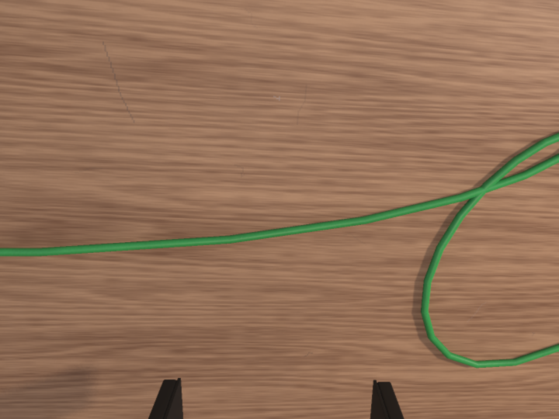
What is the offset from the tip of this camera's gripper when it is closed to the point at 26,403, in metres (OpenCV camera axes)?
(-0.124, 0.032, 0.072)

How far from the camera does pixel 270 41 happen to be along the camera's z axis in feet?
0.540

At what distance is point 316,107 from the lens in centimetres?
17.5

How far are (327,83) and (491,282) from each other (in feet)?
0.421

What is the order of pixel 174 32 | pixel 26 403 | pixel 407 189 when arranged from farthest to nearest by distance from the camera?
pixel 26 403 → pixel 407 189 → pixel 174 32

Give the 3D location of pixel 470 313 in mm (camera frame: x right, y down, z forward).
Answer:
(96, 52, 219)

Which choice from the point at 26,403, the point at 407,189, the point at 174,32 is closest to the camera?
the point at 174,32

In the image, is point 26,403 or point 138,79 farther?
point 26,403

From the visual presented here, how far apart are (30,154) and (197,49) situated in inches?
3.08

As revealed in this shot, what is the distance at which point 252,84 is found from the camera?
16.9 cm

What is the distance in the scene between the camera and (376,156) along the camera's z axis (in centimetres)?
18.5

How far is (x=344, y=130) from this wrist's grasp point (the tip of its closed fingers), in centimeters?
10.7

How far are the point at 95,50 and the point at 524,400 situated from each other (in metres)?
0.279

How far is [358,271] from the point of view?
204mm

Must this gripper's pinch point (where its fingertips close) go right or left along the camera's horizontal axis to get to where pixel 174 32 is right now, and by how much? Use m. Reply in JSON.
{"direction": "left", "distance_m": 0.038}

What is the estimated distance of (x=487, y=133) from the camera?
0.186 m

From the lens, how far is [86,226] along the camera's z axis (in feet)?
0.604

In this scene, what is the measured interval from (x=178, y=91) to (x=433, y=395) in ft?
0.671

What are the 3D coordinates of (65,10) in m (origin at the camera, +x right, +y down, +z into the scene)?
(-0.076, -0.071, 0.155)

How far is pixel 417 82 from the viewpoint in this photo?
17.5 cm

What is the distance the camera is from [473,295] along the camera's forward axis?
21.5cm

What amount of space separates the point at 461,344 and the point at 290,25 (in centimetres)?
17.9

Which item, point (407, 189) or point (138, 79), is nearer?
point (138, 79)

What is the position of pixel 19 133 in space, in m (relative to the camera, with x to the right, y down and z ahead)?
(-0.101, -0.030, 0.168)

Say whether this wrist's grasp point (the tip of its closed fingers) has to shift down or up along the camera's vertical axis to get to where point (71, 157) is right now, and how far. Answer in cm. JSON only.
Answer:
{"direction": "up", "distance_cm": 8.4}
